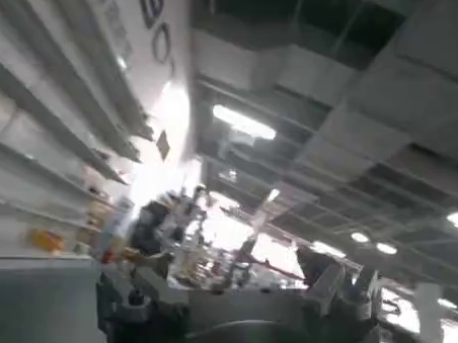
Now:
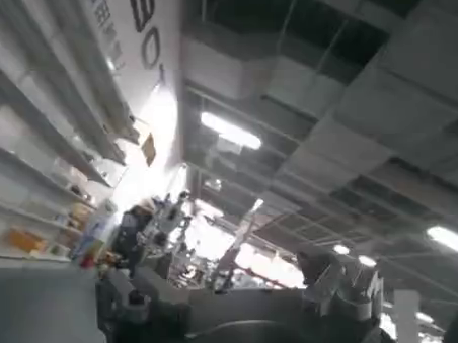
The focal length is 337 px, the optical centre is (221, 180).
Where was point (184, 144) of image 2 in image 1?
[198, 137]
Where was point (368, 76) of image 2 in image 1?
[383, 62]
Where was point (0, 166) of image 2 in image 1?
[20, 171]
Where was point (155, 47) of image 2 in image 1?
[165, 42]
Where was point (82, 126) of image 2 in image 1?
[96, 127]
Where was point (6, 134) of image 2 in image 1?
[24, 139]
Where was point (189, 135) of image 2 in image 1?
[202, 128]
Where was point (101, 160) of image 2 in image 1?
[117, 159]
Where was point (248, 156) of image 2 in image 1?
[262, 147]
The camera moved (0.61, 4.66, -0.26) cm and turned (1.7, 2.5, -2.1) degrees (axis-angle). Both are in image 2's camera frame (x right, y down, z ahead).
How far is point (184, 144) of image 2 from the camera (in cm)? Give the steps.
In image 1: (198, 137)
Lens distortion: small
Without the rotation = (198, 137) rotated by (-1.7, -2.5, 2.1) degrees = (185, 146)
Shift in y = 146 - 144 = 2 px, too small to triangulate
Estimated depth ≈ 873.9 cm
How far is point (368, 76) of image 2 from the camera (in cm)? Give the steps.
In image 1: (383, 62)
Lens distortion: small
Without the rotation = (383, 62) rotated by (-1.7, -2.5, 2.1) degrees = (368, 81)
Shift in y = 81 - 76 = 5 px, too small to triangulate
Estimated depth ≈ 325.5 cm
